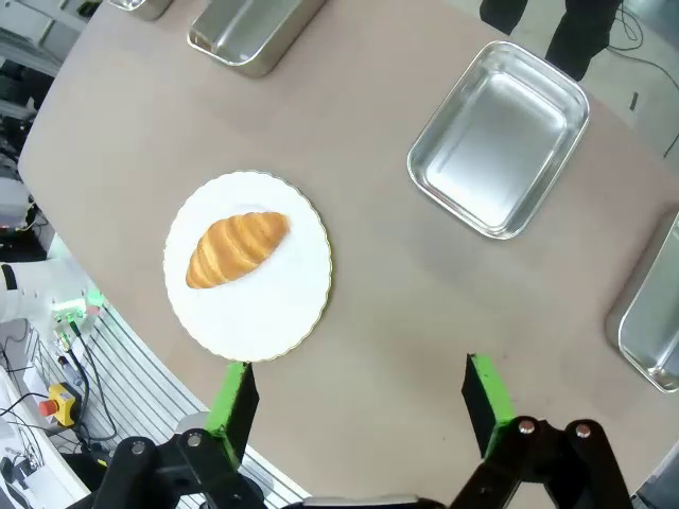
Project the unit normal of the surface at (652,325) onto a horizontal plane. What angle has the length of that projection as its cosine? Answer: ~89°.
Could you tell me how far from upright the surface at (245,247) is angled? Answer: ~71°.
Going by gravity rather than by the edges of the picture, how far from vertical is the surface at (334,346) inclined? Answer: ~90°.
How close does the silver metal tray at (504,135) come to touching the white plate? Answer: ~10.6 centimetres.
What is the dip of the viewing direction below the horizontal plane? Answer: ~77°.
